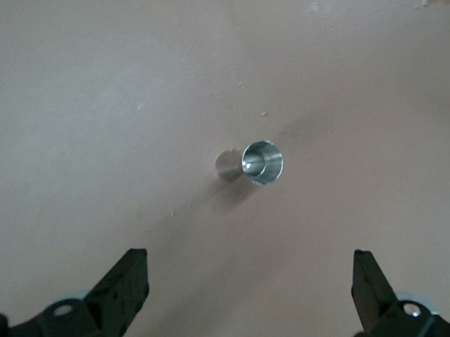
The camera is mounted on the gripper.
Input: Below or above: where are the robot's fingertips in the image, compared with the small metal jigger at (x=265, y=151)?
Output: Below.
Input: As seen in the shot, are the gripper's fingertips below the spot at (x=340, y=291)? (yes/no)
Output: No.
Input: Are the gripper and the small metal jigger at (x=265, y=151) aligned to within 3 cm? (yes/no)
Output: Yes
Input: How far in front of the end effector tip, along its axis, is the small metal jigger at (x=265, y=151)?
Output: 226 mm forward.
